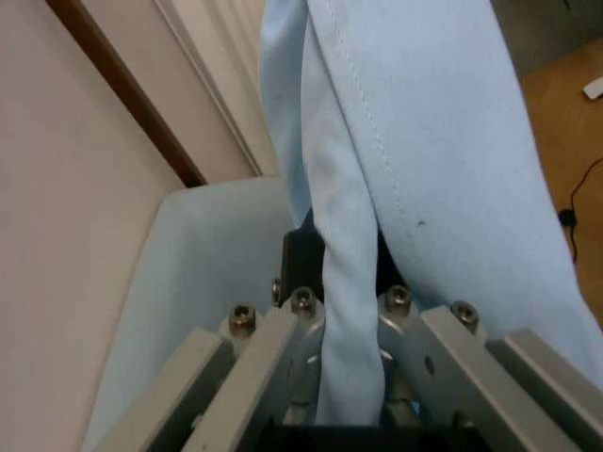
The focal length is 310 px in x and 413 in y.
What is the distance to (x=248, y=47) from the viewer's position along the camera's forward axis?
102.9 cm

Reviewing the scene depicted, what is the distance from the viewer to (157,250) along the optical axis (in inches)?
24.63

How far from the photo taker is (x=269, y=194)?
0.707 meters

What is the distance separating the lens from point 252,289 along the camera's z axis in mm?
782

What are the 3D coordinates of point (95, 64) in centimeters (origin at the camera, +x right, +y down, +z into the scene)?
(-43.1, -25.9, 64.2)

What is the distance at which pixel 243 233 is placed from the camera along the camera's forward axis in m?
0.724

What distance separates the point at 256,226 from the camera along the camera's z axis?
2.359 feet

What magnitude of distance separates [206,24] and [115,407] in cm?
86.8

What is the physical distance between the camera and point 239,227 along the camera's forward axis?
71.7 cm

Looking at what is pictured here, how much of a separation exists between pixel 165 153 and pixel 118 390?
1.398 feet

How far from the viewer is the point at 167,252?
0.633 meters

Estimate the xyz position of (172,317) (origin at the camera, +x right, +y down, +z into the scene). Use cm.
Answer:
(-23.9, 12.9, 57.8)

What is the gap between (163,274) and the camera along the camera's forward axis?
0.607m

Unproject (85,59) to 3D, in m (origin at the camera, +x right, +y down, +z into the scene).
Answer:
(-0.435, -0.256, 0.616)
